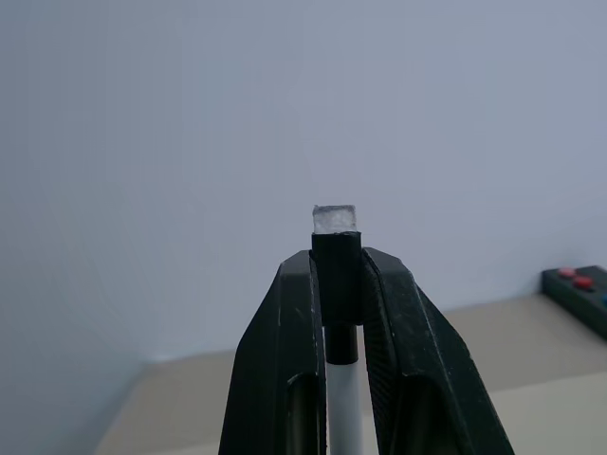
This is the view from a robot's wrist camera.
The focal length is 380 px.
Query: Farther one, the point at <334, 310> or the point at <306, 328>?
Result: the point at <334, 310>
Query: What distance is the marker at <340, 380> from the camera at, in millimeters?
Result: approx. 100 mm
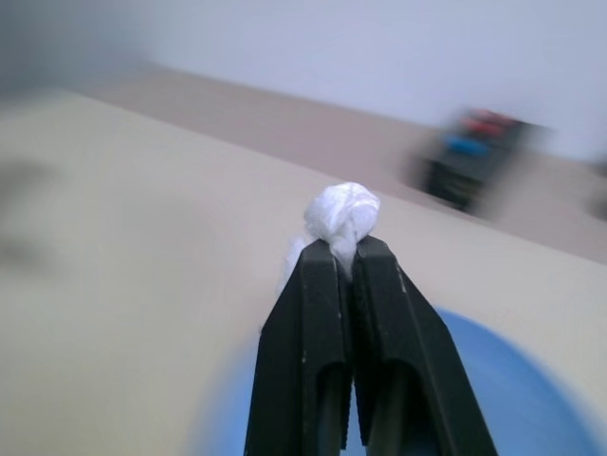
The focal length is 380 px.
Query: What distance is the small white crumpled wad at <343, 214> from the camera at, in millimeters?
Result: approx. 91 mm
